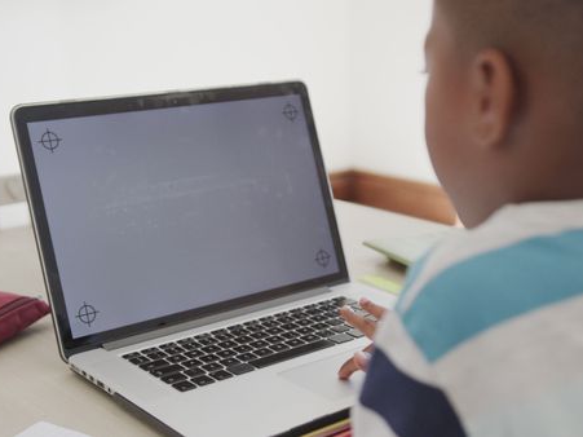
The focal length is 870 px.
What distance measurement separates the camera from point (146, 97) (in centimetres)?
100

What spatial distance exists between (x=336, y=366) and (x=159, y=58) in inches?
77.3

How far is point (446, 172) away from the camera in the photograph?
60 cm

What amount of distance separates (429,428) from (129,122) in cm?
59

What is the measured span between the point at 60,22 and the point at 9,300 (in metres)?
1.59

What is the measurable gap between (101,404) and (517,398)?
0.46 m

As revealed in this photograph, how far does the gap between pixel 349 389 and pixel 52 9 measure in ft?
6.20

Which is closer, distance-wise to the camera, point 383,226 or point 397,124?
point 383,226

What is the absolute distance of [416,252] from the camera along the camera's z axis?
1.19 meters

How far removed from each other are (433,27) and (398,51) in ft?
8.08

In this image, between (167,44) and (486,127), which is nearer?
(486,127)

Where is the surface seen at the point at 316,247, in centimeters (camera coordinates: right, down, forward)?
(3, 4, 109)

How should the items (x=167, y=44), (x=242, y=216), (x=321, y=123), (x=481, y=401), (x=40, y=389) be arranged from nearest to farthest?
1. (x=481, y=401)
2. (x=40, y=389)
3. (x=242, y=216)
4. (x=167, y=44)
5. (x=321, y=123)

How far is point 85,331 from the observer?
2.94 feet

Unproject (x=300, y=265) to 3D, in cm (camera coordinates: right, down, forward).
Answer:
(1, 6, 107)

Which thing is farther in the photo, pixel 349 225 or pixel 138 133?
pixel 349 225

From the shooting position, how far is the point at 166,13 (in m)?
2.64

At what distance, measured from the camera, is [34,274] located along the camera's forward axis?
1204 millimetres

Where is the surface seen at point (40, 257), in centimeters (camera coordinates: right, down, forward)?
(-26, 4, 88)

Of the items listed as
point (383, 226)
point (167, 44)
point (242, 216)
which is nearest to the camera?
point (242, 216)

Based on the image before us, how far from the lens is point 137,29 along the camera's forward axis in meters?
2.59

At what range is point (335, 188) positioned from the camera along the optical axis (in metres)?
3.23

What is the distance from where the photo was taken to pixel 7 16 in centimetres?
231
